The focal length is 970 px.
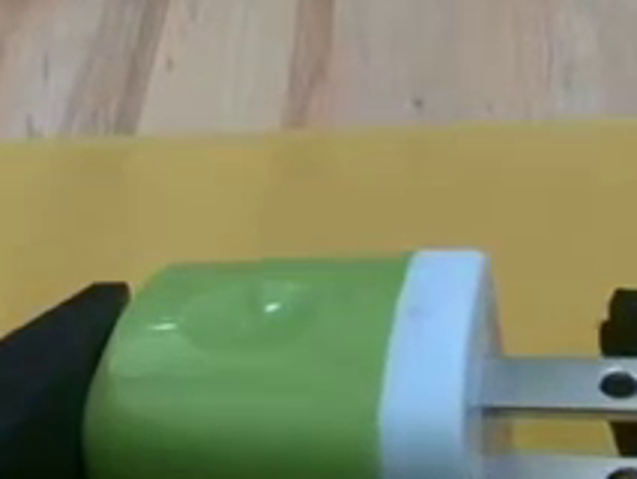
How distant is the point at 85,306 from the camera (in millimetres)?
97

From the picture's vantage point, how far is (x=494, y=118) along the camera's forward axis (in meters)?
0.226

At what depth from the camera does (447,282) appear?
8.9cm

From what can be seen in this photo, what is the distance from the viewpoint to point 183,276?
0.321 feet

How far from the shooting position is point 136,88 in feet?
0.822

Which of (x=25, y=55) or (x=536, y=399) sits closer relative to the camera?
(x=536, y=399)

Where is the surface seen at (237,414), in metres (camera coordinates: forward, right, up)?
(0.085, -0.007, -0.015)

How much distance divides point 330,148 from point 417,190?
1.6 cm

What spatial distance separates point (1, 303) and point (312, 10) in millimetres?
117

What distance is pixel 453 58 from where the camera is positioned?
0.781ft

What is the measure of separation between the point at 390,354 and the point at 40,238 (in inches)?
4.01

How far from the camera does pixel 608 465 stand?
0.293ft

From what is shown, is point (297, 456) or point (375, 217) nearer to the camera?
point (297, 456)

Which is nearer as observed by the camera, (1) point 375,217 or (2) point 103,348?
(2) point 103,348

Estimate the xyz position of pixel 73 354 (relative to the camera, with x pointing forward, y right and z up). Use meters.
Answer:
(0.086, -0.022, -0.010)

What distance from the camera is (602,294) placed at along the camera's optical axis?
0.545 feet
